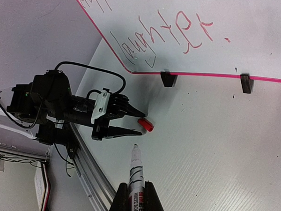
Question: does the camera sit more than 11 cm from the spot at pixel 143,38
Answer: Yep.

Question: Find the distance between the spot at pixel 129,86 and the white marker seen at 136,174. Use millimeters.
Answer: It comes to 347 mm.

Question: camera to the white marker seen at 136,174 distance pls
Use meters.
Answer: I'd say 0.100 m.

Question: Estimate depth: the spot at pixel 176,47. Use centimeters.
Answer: 24.9 cm.

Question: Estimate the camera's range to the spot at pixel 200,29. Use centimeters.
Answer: The camera is 19.4 cm from the spot at pixel 200,29.

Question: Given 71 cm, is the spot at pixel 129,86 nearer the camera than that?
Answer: Yep.

